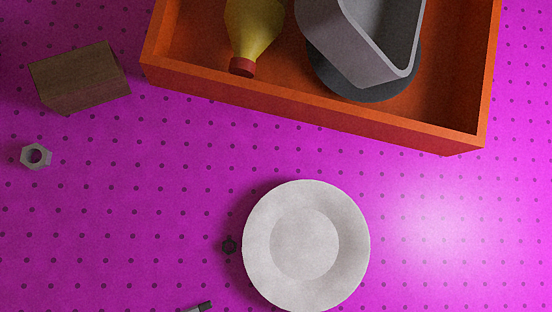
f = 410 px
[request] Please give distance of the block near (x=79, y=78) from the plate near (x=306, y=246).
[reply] approximately 11.9 inches
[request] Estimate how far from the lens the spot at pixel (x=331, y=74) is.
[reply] approximately 19.9 inches
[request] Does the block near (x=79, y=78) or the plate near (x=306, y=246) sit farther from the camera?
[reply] the plate
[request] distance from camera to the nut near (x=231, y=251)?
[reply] approximately 18.2 inches
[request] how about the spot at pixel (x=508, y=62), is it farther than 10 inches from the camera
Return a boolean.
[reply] true
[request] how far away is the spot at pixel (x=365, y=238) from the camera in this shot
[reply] approximately 18.8 inches
